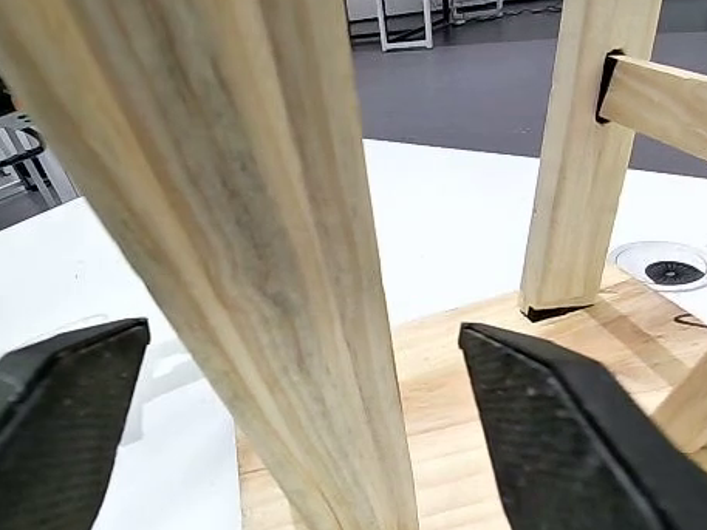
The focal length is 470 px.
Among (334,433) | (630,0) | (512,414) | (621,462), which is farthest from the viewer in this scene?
(630,0)

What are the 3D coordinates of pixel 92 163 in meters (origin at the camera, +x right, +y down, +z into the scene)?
(-0.034, -0.013, 0.059)

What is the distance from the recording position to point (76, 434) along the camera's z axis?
7.1cm

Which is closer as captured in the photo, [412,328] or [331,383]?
[331,383]

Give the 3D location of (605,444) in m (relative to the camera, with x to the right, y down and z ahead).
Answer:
(0.033, 0.024, 0.064)

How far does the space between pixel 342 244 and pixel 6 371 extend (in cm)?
5.7

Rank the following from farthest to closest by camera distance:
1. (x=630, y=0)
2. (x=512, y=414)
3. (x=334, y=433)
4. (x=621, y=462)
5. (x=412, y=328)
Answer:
(x=412, y=328)
(x=630, y=0)
(x=334, y=433)
(x=512, y=414)
(x=621, y=462)

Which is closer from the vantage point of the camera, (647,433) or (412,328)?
(647,433)

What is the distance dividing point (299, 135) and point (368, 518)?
0.427 ft

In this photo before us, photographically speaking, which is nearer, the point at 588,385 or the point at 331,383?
the point at 588,385

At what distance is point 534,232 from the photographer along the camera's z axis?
251mm

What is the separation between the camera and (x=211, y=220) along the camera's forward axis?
69 mm

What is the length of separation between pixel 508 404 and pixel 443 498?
0.120 m

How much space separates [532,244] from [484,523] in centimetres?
14.0

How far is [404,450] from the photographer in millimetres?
142

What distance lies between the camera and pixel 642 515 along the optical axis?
0.058 m

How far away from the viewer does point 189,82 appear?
0.189 feet

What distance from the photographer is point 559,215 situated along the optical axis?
23.6 cm

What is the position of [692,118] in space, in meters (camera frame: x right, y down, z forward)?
(0.112, -0.048, 0.172)

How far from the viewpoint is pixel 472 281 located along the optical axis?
33.5 cm

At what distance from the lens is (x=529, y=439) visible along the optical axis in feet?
0.260

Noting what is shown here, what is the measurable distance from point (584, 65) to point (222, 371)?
194 millimetres

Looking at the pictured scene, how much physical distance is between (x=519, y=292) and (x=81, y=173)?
25.7cm
